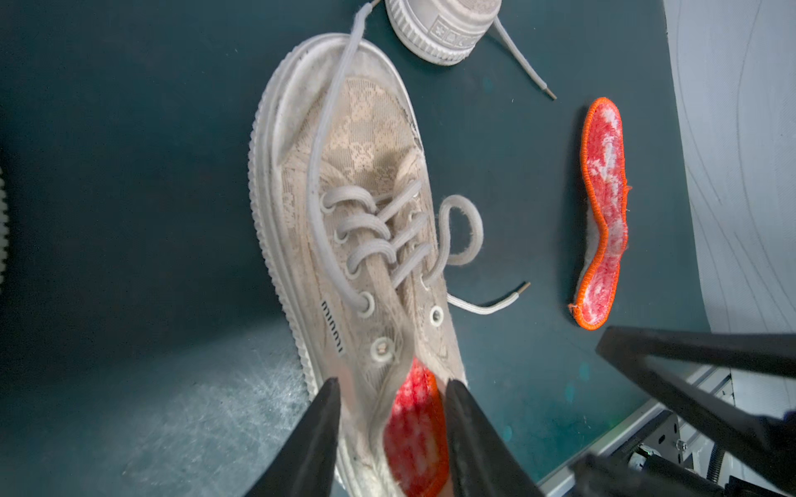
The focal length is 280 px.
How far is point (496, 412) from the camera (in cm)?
22.7
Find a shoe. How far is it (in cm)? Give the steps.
Pixel: (355, 256)
Opposite edges: (306, 40), (447, 462)
Size in the image = sqrt((447 - 306)^2 + (462 - 40)^2) = 445 px
Real size ≈ 18.2 cm
Depth = focal length * real size / size in the image = 280 * 18.2 / 445 = 11.5 cm
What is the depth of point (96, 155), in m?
0.130
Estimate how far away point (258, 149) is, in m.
0.132
